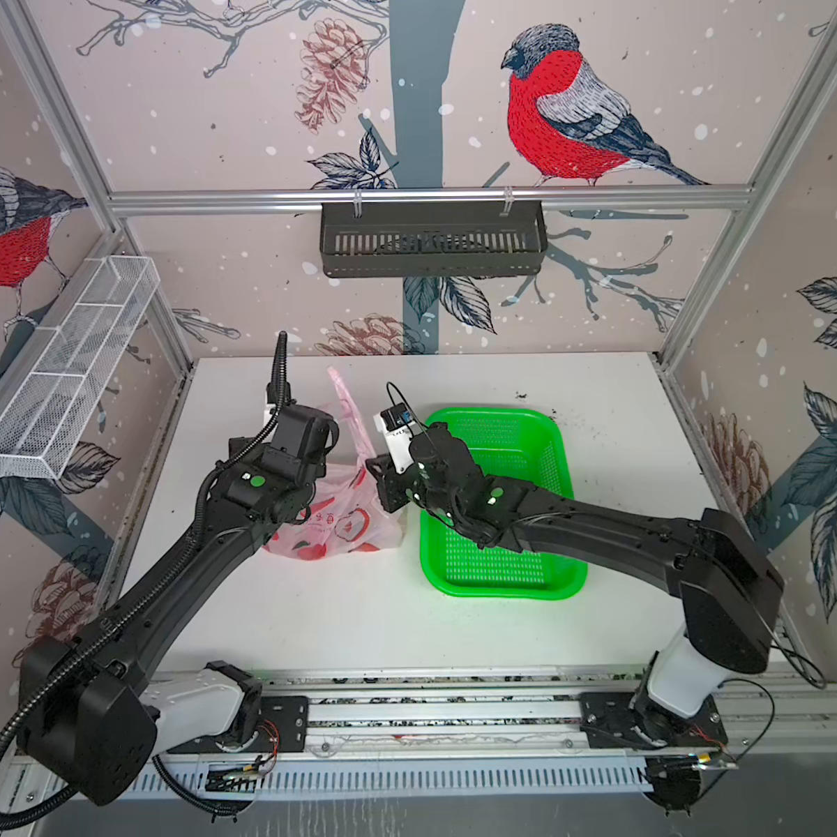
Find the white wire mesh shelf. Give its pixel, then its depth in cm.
(68, 364), 81.0 cm
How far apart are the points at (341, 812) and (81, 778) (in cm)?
41.2
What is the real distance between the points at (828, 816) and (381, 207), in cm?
113.5
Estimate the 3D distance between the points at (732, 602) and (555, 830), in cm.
45.4
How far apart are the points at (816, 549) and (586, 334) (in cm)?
62.6
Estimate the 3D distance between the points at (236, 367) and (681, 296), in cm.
107.3
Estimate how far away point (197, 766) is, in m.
0.71
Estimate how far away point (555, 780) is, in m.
0.70
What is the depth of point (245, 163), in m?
0.94
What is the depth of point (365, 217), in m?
0.98
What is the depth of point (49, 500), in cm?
82.6
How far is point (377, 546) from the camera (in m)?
0.90
